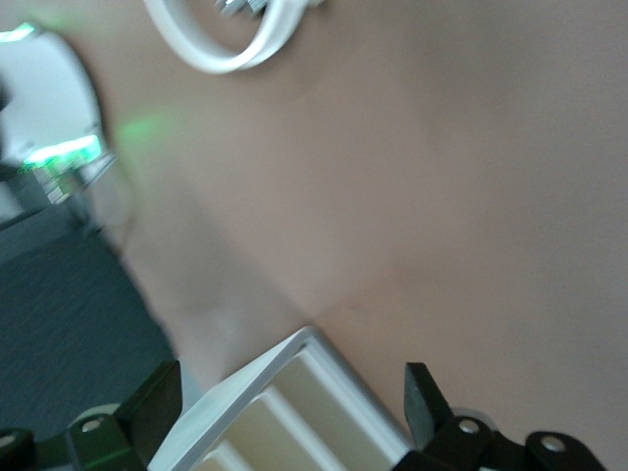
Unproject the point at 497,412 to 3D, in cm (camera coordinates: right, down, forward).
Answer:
(16.1, 15.4, 33.6)

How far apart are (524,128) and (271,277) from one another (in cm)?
30.5

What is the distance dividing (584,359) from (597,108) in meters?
0.173

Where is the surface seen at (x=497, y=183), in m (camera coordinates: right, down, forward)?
(0.117, -0.036, 0.247)

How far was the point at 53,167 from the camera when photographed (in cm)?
52.4

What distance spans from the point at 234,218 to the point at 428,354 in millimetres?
252

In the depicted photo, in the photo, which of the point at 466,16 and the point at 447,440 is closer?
the point at 447,440

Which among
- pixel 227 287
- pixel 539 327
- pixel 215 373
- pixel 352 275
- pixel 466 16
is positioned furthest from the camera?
pixel 215 373

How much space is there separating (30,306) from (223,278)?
2357 millimetres

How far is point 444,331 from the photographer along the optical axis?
33.0 cm

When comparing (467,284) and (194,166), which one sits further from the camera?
(194,166)

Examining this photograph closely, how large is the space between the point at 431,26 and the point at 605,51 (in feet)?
0.300

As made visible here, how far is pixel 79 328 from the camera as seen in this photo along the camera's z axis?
93.98 inches

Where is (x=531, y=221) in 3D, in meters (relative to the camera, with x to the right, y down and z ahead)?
(0.139, -0.012, 0.244)

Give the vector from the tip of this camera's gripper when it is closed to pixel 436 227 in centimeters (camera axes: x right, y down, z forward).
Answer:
(10.0, -7.2, 12.3)

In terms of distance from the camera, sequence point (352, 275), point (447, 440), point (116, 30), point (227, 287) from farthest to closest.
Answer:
1. point (227, 287)
2. point (116, 30)
3. point (352, 275)
4. point (447, 440)

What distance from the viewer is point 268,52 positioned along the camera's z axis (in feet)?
0.939

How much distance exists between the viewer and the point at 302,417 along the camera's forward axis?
39.5 centimetres

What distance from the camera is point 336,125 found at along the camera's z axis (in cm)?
29.8

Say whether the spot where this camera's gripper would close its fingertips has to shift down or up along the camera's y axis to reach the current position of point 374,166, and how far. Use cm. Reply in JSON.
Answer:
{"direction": "up", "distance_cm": 11.9}

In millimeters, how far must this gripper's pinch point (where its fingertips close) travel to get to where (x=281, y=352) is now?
246

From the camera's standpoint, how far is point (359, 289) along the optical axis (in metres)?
0.367

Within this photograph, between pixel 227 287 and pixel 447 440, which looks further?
pixel 227 287

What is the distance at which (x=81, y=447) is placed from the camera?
0.095 metres

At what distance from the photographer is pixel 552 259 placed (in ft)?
0.812

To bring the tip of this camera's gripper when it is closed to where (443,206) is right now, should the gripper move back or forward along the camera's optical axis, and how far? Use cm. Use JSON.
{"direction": "forward", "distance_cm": 11.2}

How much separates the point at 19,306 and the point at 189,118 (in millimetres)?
2465
